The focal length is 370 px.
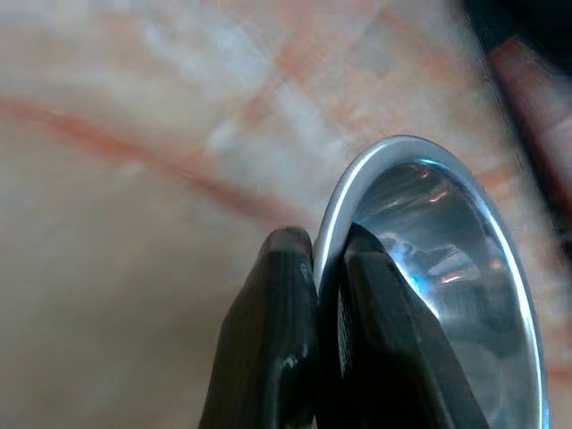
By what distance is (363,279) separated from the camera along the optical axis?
0.068m

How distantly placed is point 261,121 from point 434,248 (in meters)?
0.119

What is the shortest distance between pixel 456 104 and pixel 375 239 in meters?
0.378

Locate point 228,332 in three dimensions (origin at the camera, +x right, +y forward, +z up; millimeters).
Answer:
(-11, 64, -21)

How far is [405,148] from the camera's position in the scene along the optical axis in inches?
4.42

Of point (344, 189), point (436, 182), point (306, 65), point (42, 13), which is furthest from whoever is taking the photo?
point (306, 65)

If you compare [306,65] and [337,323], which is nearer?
[337,323]

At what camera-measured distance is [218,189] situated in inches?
6.79

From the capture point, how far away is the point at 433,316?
0.066 meters

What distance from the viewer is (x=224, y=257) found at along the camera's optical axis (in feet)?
0.513

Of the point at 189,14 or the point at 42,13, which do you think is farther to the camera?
the point at 189,14

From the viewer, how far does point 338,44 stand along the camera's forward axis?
12.35 inches

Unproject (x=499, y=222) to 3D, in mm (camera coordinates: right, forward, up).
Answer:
(87, 153, -3)

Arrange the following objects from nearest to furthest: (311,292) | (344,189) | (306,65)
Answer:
(311,292) < (344,189) < (306,65)

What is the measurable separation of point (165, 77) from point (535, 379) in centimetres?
21.4

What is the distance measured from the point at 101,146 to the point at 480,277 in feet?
0.548

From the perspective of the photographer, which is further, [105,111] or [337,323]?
[105,111]

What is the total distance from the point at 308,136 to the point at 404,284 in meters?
0.171

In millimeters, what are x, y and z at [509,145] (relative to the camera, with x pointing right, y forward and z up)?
(257, 428, 81)

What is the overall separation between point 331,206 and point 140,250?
8.6 cm

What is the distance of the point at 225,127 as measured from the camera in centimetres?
19.4

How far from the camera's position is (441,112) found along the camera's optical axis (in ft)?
1.200

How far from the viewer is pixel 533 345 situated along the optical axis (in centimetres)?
14.7
